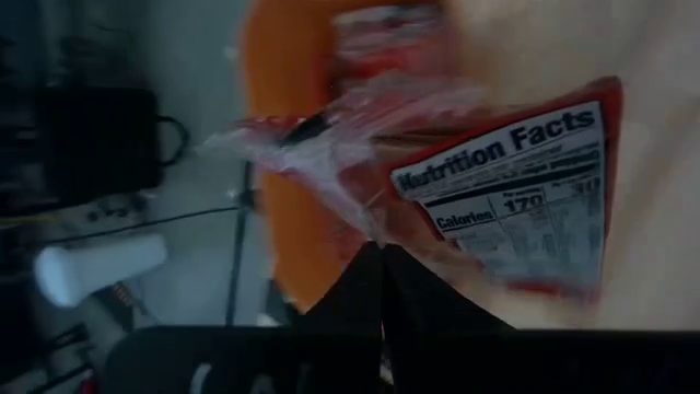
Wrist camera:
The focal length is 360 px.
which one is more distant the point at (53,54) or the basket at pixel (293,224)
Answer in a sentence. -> As for the point at (53,54) and the basket at pixel (293,224), the farther away is the point at (53,54).
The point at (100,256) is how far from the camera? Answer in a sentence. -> Along the camera's viewing axis, the point at (100,256) is 2.11 m out.
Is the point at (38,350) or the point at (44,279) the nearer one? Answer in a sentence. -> Weighing the point at (38,350) against the point at (44,279) for camera distance, the nearer is the point at (44,279).
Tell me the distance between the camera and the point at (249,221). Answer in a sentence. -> Relative to the camera, the point at (249,221) sits at a depth of 1.85 m.
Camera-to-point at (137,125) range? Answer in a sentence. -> From the lens, the point at (137,125) is about 2.00 m away.
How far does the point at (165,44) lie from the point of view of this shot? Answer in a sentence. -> The range from the camera to the point at (165,44) is 1.96 m.
